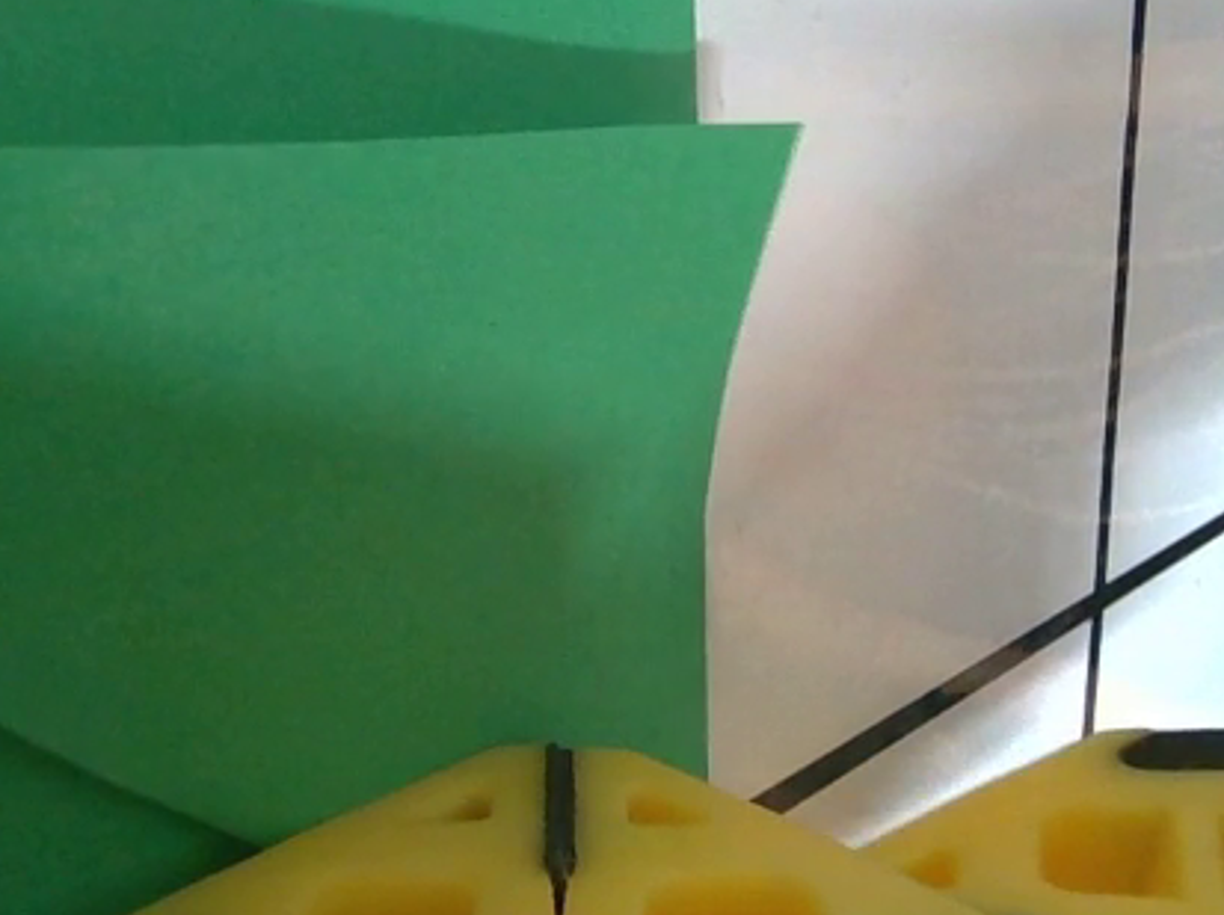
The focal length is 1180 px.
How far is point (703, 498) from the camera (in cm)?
10.4
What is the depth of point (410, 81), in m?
0.079
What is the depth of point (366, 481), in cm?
7.8
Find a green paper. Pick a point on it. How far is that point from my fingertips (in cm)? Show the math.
Where the fingertips would meet: pixel (560, 806), depth ≈ 9.4 cm
Green paper: pixel (268, 475), depth ≈ 7.3 cm
Forward = object depth − fingertip depth = 7.3 − 9.4 = -2.1 cm
Right of the fingertips ≈ -1.8 cm
Down from the fingertips ≈ -2.8 cm
Distance = √(forward² + right² + down²) = √((-2.1)² + (-1.8)² + (-2.8)²) = 3.9 cm
